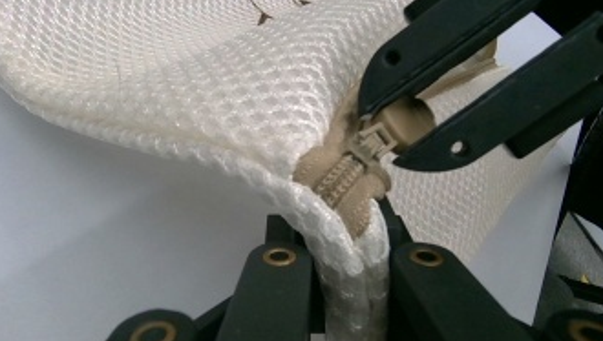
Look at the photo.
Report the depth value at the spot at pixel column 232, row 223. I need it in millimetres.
118 millimetres.
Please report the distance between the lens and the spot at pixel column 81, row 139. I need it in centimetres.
11.9 centimetres.
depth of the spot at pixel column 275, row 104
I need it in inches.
3.0 inches.
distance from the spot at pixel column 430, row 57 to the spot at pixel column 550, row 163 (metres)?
0.228 metres.
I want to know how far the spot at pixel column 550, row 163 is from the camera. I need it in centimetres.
25.6 centimetres.
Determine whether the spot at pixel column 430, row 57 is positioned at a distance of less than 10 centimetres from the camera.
Yes.
